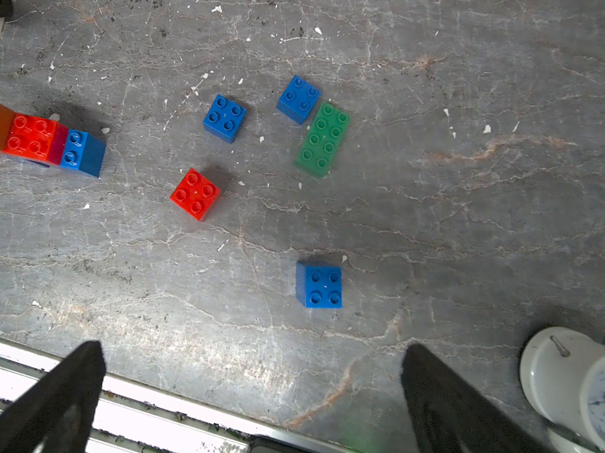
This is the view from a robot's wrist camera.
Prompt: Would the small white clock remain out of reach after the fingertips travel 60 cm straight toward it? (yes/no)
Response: No.

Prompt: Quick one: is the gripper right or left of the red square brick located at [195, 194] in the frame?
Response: Right.

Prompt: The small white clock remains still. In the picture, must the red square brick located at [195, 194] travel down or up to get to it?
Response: Down.

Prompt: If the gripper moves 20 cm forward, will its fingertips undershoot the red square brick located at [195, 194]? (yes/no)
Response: No.

